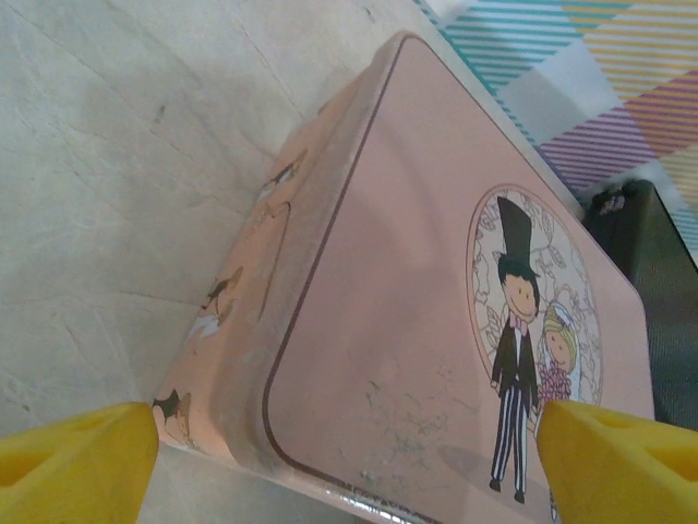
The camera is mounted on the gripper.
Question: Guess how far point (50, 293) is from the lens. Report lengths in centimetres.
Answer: Roughly 15 centimetres

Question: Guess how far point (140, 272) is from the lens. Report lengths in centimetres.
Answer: Roughly 17 centimetres

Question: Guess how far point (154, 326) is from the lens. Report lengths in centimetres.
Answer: Roughly 17 centimetres

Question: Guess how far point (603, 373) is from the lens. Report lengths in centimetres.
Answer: Roughly 21 centimetres

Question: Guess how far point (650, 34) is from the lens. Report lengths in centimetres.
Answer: Roughly 36 centimetres

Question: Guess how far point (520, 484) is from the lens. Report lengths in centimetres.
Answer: Roughly 15 centimetres

